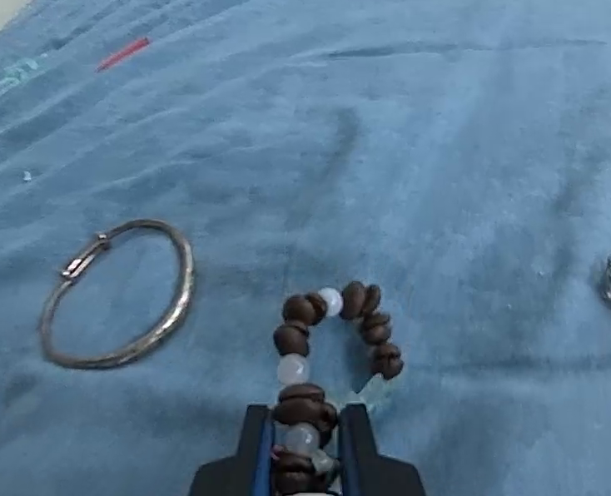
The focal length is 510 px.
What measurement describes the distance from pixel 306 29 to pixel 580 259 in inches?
8.10

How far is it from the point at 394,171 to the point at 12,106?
34.1 centimetres

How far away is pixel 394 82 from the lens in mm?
216

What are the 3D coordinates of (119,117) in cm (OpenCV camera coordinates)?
(-10.7, -7.6, 27.5)

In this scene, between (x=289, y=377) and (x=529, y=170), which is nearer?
(x=289, y=377)

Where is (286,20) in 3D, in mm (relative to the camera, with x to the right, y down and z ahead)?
(-11, -141, 293)

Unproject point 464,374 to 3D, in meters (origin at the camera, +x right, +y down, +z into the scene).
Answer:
(0.042, 0.033, 0.126)

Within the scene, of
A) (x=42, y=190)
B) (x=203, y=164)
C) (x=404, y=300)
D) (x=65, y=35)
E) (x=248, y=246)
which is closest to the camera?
(x=404, y=300)

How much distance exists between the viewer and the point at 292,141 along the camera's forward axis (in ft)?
0.682

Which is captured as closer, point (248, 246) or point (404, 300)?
point (404, 300)

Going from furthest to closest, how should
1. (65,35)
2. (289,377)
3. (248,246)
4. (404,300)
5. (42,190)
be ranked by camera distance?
(65,35)
(42,190)
(248,246)
(404,300)
(289,377)

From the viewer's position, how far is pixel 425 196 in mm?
167

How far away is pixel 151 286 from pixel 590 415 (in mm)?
151

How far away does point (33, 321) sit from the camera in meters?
0.191

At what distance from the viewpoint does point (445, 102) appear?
0.650ft

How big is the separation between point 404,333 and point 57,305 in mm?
140

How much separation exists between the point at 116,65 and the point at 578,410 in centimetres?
34.5

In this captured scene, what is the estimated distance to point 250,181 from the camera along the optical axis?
0.655ft

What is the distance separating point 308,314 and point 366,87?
0.414 ft

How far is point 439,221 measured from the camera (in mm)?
159

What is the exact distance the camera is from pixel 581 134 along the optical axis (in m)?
0.168

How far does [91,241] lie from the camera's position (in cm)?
21.0

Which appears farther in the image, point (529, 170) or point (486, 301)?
point (529, 170)
